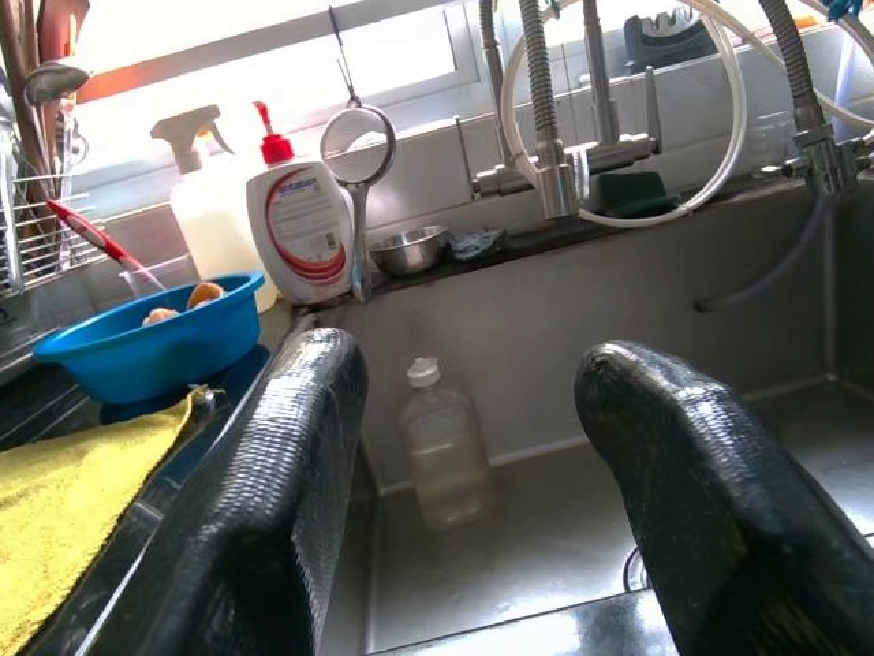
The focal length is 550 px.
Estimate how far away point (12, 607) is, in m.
0.19
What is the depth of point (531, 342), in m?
0.57
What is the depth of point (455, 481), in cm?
52.8
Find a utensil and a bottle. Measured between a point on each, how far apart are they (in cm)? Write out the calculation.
Utensil: at (411, 252), depth ≈ 53.1 cm
Bottle: at (447, 461), depth ≈ 52.2 cm
Offset in the image plane ≈ 20.4 cm
Depth offset = 53.1 - 52.2 = 0.9 cm
Straight-line distance = sqrt(offset in the image plane^2 + depth offset^2) = sqrt(20.4^2 + 0.9^2) = 20.4 cm
